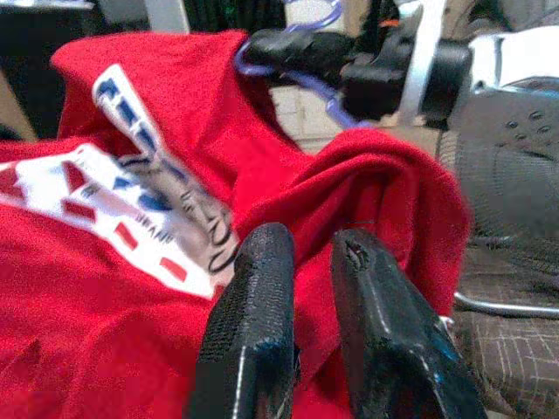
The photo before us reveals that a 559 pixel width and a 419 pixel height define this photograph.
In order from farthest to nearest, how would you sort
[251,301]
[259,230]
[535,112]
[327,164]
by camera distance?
1. [535,112]
2. [327,164]
3. [259,230]
4. [251,301]

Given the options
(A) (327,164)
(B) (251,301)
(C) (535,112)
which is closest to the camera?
(B) (251,301)

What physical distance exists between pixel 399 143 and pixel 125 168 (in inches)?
8.70

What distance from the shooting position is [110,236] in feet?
0.781

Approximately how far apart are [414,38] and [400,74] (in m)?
0.025

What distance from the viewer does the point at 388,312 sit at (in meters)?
0.063

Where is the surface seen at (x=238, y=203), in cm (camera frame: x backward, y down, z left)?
(-21.5, -0.3, 2.6)

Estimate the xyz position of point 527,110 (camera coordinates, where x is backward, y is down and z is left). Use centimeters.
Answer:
(-20.8, -5.9, -14.6)

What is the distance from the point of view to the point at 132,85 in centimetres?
26.2

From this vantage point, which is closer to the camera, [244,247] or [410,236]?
[244,247]

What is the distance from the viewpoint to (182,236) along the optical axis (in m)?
0.247

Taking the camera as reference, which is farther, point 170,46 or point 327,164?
point 170,46

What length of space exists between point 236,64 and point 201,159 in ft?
0.262

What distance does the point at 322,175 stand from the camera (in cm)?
12.9

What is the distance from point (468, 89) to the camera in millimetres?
211

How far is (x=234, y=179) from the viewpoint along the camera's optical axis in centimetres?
23.6

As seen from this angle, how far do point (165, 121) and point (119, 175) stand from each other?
5.5cm

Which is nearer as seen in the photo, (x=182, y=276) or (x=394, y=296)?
(x=394, y=296)

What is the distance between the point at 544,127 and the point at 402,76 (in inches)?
3.66

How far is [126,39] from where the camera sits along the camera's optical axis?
29.6 cm

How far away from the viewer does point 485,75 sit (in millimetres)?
207

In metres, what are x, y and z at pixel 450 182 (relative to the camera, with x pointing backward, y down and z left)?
(-0.115, -0.009, -0.055)

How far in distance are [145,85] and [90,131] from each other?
0.234 ft
